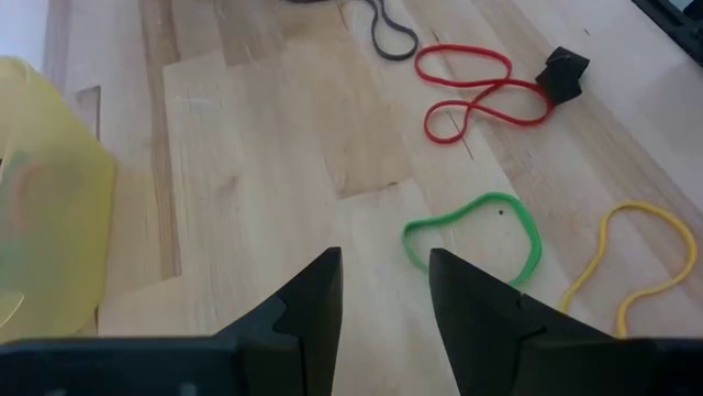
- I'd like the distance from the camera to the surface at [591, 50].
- ~22.1 cm
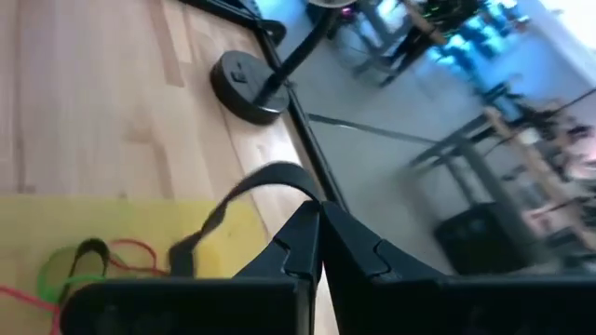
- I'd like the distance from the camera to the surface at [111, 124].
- ~30.4 cm
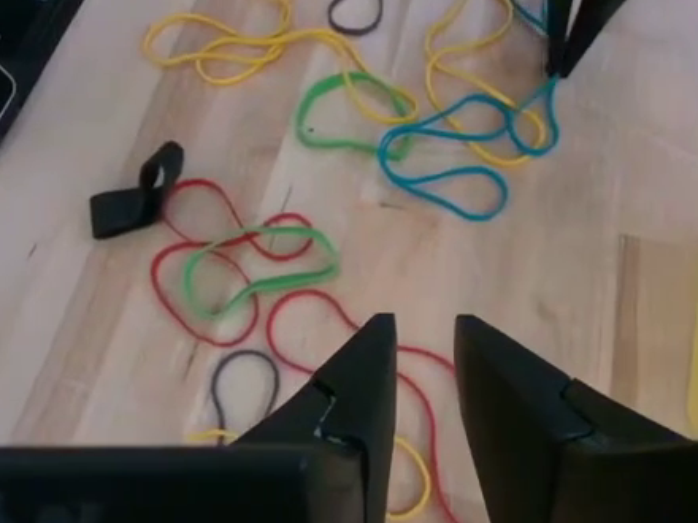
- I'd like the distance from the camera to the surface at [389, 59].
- ~28.7 cm
